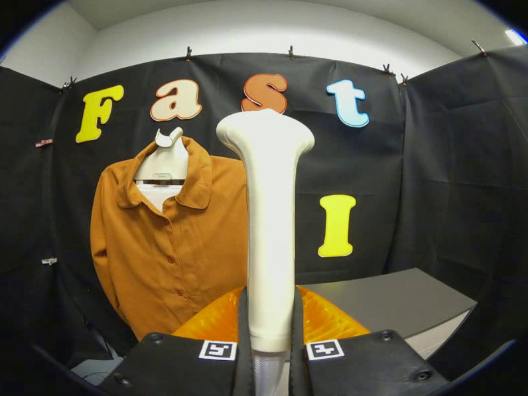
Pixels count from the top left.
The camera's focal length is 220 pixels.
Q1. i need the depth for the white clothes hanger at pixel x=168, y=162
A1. Roughly 44.8 centimeters.

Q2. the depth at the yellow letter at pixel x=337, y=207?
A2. Close to 91.2 centimeters.

